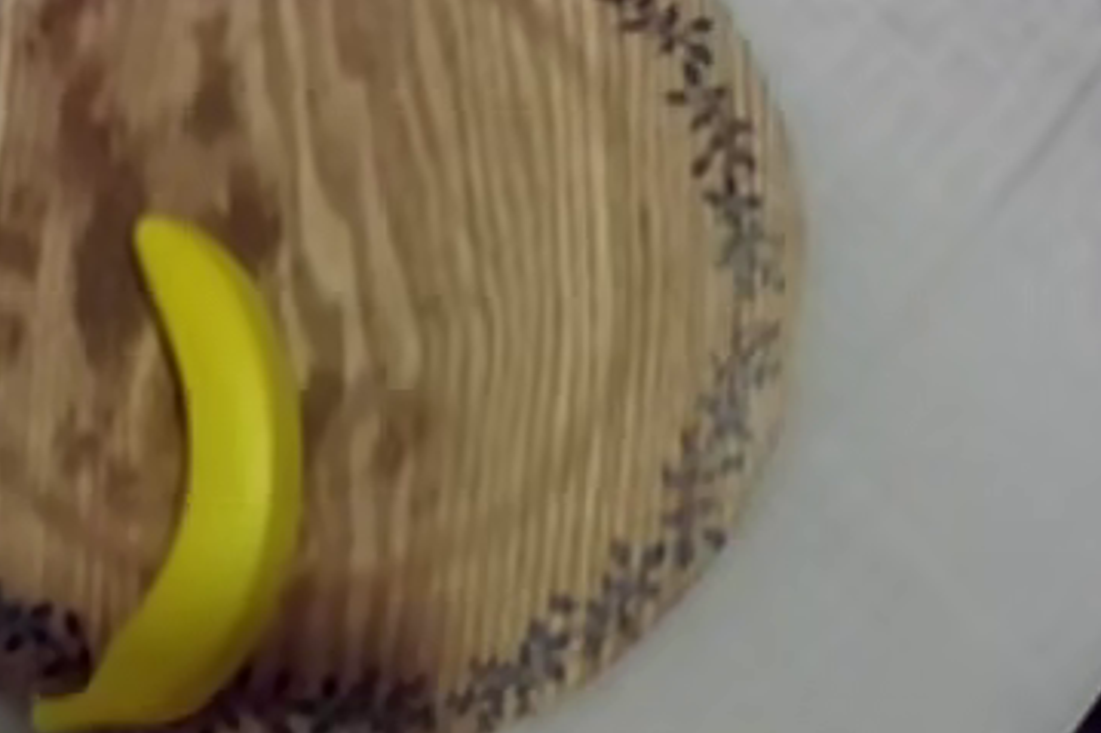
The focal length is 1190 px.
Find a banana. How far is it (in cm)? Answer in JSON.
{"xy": [191, 633], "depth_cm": 34.2}
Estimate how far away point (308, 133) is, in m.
0.367
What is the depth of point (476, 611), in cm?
36.4
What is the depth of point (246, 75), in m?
0.366
